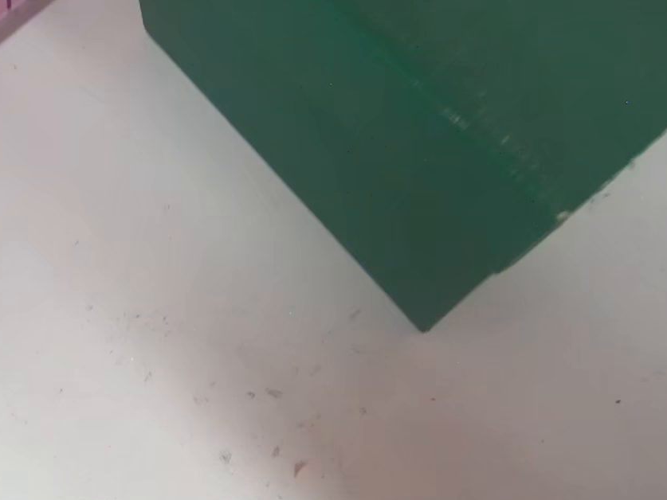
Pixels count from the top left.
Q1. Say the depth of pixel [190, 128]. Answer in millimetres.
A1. 328 mm

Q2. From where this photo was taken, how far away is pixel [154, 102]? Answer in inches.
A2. 13.1 in

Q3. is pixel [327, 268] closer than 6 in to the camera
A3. No

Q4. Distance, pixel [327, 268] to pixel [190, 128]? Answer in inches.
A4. 4.6 in

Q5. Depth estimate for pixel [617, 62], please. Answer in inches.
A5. 9.1 in

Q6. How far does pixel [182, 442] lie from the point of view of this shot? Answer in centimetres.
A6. 24.8 cm

